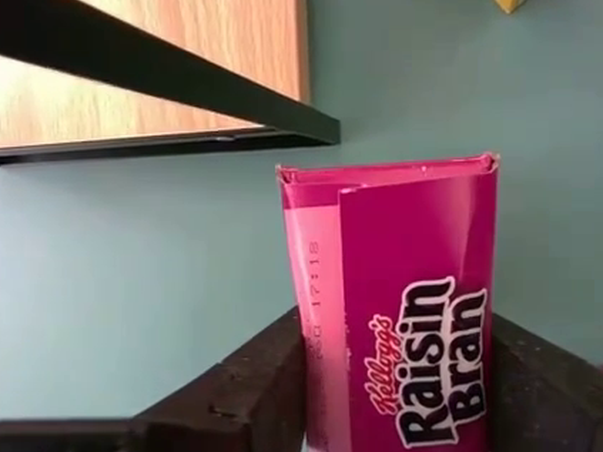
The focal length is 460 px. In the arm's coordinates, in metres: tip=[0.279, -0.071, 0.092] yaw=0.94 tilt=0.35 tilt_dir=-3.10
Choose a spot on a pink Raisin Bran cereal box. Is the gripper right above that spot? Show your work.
Pink Raisin Bran cereal box: at (389, 223)
Spot straight below the gripper: (390, 325)
Gap right in the picture ≈ 0.004 m
Gap up in the picture ≈ 0.025 m
Picture right, in the arm's axes = (cos(yaw), sin(yaw)) = (cos(0.94), sin(0.94)) = (0.590, 0.808)
Picture up, in the arm's axes = (-sin(yaw), cos(yaw)) = (-0.808, 0.590)
Move = gap right × picture right + gap up × picture up = 0.004 × (0.590, 0.808) + 0.025 × (-0.808, 0.590) = (-0.018, 0.018) m
New position = tip + move = (0.279, -0.071) + (-0.018, 0.018) = (0.261, -0.053) m
Distance to move = √((-0.018)² + 0.018²) = 0.025 m
Lined up (within 0.02 m)? 0.025 ≥ 0.02, so no
